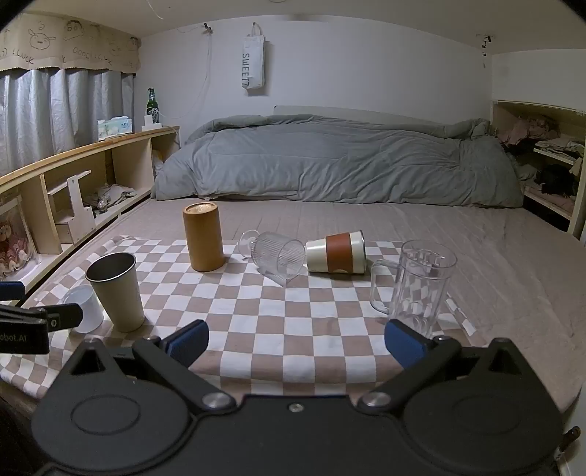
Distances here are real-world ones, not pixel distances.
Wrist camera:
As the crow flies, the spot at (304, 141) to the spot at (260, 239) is 84.4cm.
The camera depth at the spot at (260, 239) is 48.0cm.
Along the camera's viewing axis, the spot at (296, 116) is 128.0cm out.
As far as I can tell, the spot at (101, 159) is 99.1cm from the camera.
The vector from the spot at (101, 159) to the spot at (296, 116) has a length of 100.8cm.
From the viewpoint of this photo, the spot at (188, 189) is 107.9cm away.
